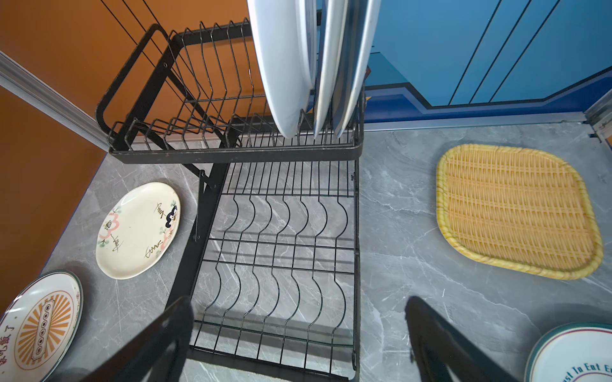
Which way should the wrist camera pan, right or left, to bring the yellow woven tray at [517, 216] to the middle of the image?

right

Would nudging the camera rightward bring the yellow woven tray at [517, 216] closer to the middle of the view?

yes

